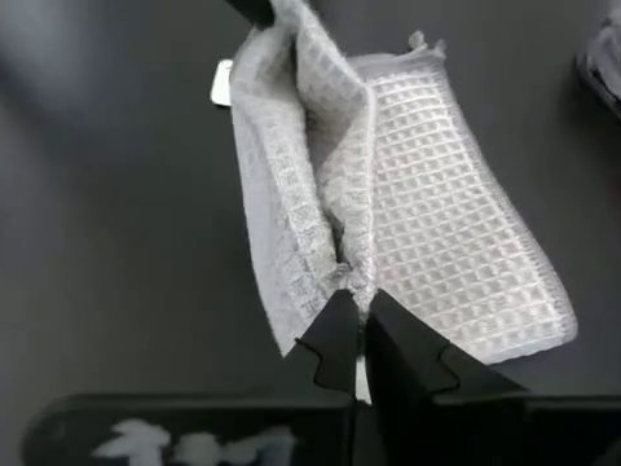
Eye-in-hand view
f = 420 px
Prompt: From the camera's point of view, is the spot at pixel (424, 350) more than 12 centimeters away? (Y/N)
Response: N

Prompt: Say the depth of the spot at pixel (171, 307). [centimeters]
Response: ~21.8 centimeters

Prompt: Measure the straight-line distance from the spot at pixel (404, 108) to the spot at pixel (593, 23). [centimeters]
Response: ~12.5 centimeters

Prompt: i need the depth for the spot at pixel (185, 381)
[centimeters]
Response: ~20.2 centimeters

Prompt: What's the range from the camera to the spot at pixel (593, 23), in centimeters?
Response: ~24.3 centimeters

